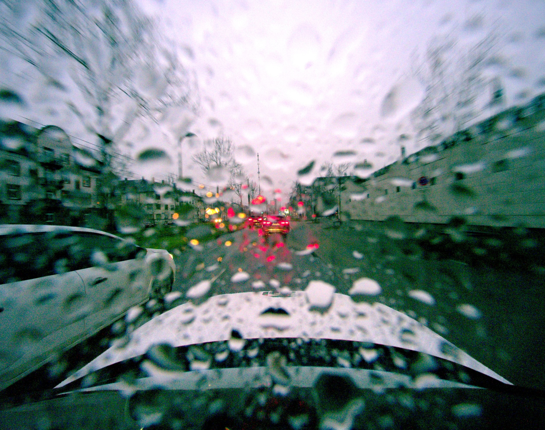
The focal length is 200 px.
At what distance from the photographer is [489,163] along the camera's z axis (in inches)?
466

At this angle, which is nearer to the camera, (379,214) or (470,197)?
(470,197)

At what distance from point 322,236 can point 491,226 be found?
9661 millimetres

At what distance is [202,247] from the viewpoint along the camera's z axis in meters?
10.3

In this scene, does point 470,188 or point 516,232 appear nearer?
point 516,232

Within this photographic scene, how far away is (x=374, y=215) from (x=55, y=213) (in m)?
50.4

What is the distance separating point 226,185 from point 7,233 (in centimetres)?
3059

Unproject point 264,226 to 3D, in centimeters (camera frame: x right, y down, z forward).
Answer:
(-76, 76, 1300)

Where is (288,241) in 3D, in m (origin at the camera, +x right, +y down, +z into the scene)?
(0.76, 1.77, 12.94)

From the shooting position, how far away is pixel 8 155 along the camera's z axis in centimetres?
2872

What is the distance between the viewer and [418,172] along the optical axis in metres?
12.5

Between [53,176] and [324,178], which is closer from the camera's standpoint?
[324,178]

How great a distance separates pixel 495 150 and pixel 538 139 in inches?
76.5

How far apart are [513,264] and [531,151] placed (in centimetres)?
937

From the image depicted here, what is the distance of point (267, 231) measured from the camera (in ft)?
42.6

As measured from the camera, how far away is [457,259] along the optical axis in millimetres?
5446

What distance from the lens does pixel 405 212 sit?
20039 mm

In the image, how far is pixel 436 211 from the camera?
15858mm

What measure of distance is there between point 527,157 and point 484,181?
232 cm

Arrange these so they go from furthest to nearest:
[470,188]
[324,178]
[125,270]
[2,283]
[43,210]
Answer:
[43,210], [324,178], [470,188], [125,270], [2,283]

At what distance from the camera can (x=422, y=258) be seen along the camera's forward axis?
5894 mm

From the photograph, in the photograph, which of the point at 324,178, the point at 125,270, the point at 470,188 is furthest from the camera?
the point at 324,178

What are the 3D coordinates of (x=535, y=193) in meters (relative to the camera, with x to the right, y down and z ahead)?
(12.41, -0.95, 9.77)
